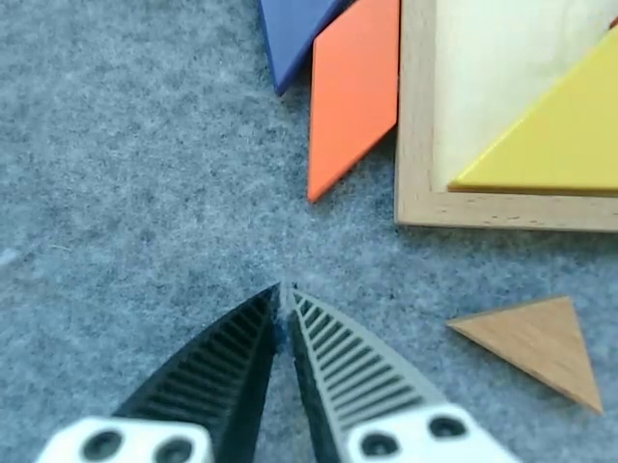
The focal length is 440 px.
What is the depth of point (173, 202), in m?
0.134
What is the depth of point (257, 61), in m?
0.136
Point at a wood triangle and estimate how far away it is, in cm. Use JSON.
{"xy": [530, 338], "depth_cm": 11.8}
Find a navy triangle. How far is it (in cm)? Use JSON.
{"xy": [294, 29], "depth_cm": 12.5}
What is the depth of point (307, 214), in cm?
13.2
